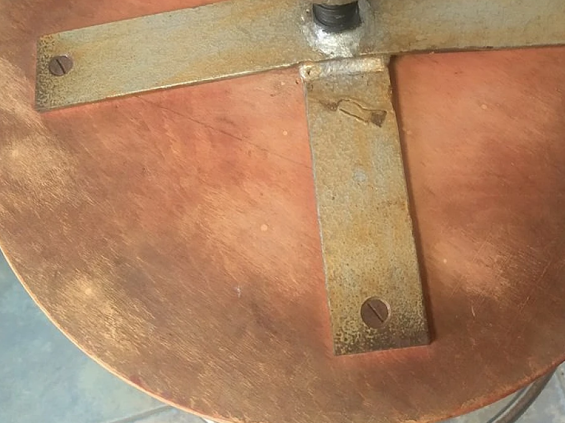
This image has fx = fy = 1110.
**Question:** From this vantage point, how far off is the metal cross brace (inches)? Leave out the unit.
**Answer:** 19.6

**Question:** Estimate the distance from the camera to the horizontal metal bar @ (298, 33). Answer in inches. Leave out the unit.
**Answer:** 20.1

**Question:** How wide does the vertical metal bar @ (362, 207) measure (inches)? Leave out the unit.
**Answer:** 1.6

